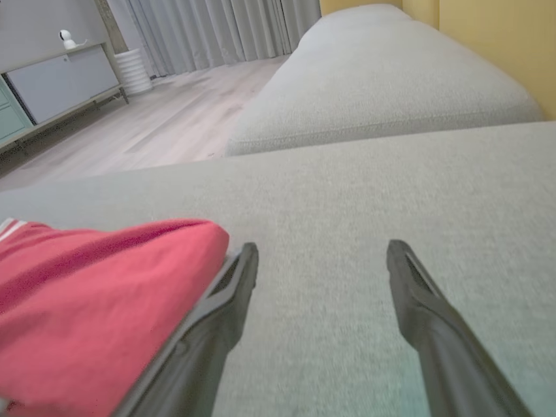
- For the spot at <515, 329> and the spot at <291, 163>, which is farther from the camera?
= spot at <291, 163>
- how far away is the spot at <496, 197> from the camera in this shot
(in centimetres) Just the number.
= 21.7
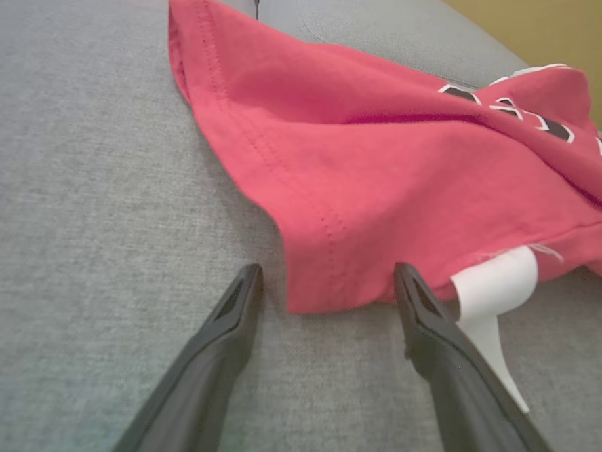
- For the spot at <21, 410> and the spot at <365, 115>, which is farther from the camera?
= spot at <365, 115>
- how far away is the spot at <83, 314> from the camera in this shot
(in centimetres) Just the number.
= 8.9
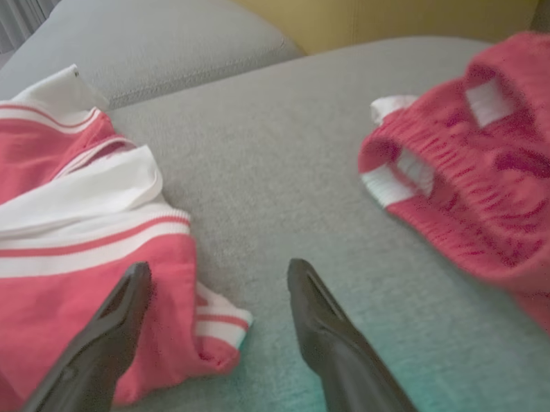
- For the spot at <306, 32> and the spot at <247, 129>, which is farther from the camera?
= spot at <306, 32>
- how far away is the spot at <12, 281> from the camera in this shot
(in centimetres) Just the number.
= 11.1
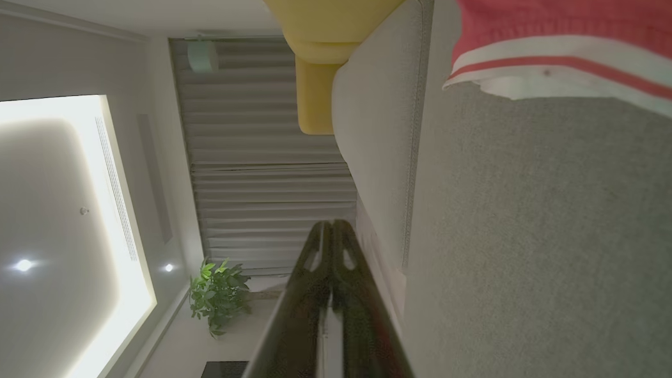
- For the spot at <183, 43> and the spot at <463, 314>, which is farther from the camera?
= spot at <183, 43>
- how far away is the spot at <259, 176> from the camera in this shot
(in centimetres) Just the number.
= 389.3
